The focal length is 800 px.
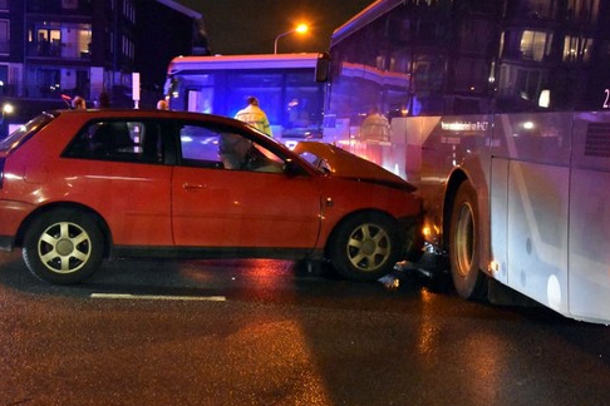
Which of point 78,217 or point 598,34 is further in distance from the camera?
point 78,217

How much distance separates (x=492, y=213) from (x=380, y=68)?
13.9 feet

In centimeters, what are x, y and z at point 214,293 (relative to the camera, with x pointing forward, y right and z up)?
(752, -86, -86)

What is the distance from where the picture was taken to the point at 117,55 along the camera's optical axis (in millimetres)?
60095

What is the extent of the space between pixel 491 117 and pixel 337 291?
2387 millimetres

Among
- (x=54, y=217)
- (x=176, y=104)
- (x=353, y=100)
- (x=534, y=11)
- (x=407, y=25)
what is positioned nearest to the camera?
(x=534, y=11)

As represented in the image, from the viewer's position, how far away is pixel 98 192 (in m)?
7.40

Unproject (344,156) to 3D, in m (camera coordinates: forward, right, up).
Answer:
(8.76, 0.43, 0.52)

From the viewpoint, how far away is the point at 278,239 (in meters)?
7.77

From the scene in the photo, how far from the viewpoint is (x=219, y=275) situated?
8491 millimetres

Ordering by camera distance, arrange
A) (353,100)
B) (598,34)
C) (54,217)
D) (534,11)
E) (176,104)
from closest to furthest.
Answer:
(598,34)
(534,11)
(54,217)
(353,100)
(176,104)

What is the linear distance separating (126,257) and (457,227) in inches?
125

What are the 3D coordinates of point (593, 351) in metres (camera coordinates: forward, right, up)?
(6.00, 2.18, -1.12)

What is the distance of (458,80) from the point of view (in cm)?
731

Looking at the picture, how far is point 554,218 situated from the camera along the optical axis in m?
5.20

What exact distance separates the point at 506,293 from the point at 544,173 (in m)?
1.89

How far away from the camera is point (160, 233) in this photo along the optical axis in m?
7.55

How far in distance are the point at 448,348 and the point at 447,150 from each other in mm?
2358

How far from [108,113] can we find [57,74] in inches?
2014

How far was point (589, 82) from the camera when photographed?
188 inches

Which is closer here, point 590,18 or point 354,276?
point 590,18

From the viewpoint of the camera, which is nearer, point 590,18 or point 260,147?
point 590,18

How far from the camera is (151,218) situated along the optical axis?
7507 millimetres
